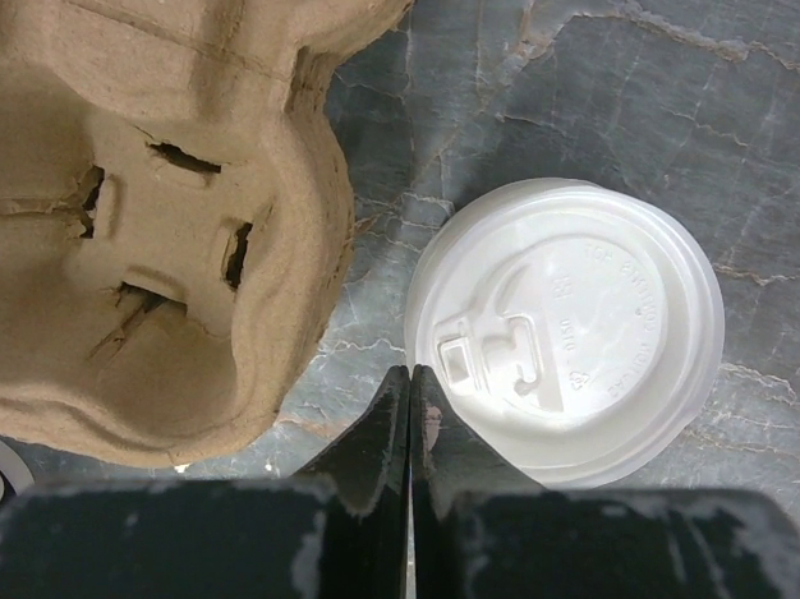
Q: How far across, left or right, is the brown pulp cup carrier from the jaws, in millimetres?
A: left by 88 millimetres
Q: how far in front of the tool tip is the brown pulp cup carrier, along the approach
(in millimetres)
A: ~49 millimetres
Q: my fingertips and the white sip lid, less than 20 millimetres apart?
A: no
